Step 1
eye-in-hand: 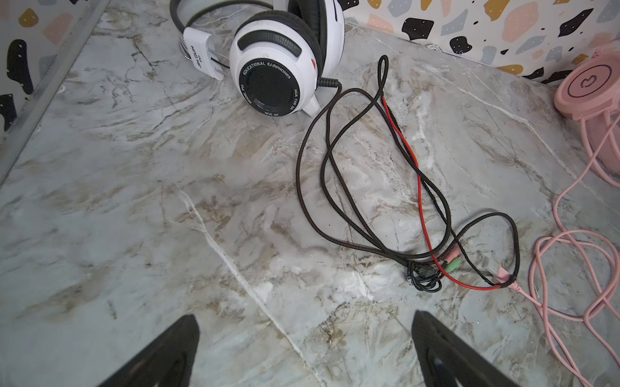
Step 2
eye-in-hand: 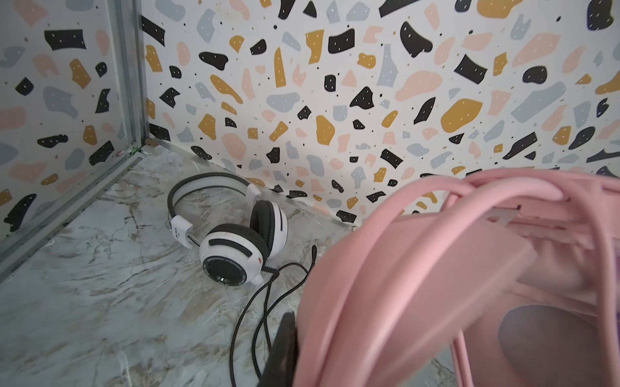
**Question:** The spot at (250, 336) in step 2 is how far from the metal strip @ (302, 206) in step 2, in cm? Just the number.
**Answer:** 30.7

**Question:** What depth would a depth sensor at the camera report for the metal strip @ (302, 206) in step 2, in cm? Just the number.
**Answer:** 56.9

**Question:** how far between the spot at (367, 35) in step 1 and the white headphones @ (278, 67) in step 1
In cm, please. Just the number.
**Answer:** 26.7

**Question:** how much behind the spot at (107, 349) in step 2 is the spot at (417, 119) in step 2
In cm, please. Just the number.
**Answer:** 15.8

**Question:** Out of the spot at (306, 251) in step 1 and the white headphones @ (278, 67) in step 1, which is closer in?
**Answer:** white headphones @ (278, 67) in step 1

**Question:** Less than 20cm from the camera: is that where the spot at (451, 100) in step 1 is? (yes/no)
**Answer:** no

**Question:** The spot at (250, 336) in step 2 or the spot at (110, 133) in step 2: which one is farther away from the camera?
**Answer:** spot at (110, 133) in step 2

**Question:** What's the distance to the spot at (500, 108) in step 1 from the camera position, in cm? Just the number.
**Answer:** 39.8

